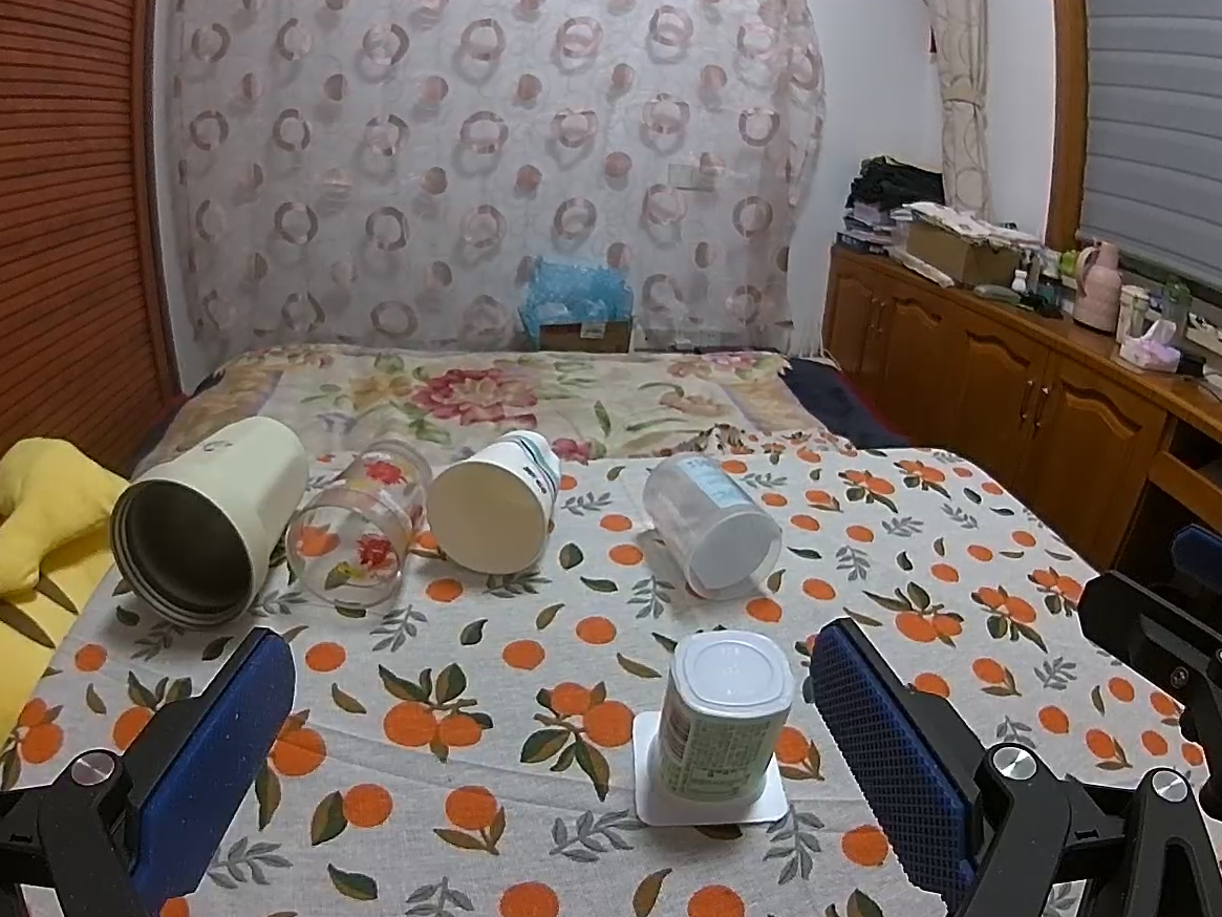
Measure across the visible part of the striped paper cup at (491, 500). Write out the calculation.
Physical span ≈ 7.3 cm
Opposite edges: (427, 491), (555, 510)
Apparent span = √((555 - 427)² + (510 - 491)²) = 129 px
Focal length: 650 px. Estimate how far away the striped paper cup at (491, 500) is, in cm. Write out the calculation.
Distance from the camera = focal length × physical span / apparent span = 650 × 7.3 / 129 = 36.8 cm
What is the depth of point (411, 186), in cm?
199.6
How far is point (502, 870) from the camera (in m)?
0.202
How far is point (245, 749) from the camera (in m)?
0.087
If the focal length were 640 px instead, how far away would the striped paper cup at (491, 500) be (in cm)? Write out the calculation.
Distance from the camera = focal length × physical span / apparent span = 640 × 7.3 / 129 = 36.2 cm
